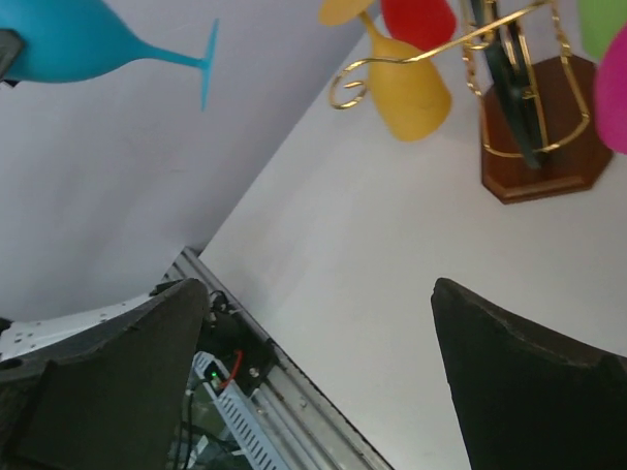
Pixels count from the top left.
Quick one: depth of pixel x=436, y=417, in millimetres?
Looks like 408 mm.

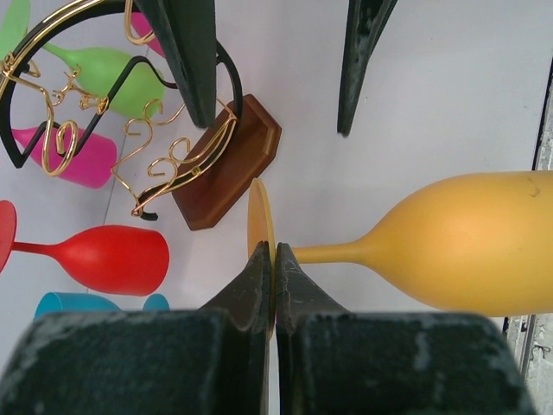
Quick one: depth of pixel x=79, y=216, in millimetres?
Looks like 696 mm.

